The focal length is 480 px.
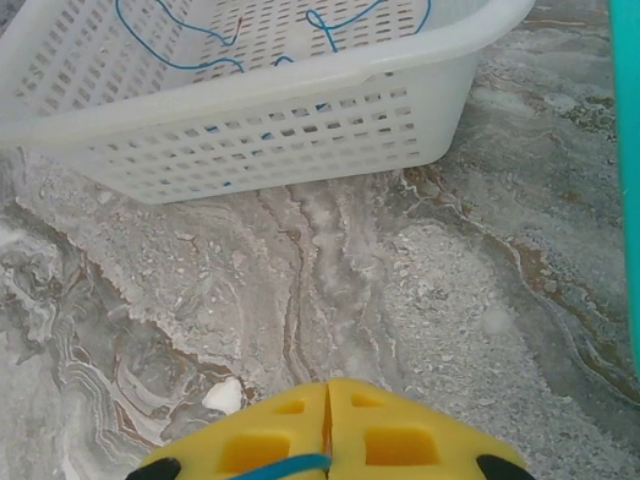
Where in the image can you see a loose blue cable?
(322, 26)

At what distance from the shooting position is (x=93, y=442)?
0.756ft

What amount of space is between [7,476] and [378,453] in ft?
0.79

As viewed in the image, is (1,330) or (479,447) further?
(1,330)

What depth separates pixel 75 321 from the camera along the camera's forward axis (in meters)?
0.28

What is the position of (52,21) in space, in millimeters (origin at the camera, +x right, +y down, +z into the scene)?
(-158, -129, 276)

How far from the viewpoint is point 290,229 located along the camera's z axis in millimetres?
266

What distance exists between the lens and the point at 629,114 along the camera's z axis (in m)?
0.12

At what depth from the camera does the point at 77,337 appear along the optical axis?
26.8cm

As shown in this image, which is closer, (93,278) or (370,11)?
(93,278)

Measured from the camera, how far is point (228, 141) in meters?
0.22

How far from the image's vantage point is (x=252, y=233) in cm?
27.3

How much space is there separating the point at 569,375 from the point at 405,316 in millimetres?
69

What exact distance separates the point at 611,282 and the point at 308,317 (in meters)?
0.13

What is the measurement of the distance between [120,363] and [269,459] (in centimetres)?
20.3

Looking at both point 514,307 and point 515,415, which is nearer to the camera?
point 515,415

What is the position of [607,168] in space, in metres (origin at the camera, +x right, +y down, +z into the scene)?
(0.140, -0.035, 0.230)

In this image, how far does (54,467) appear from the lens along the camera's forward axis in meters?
0.23
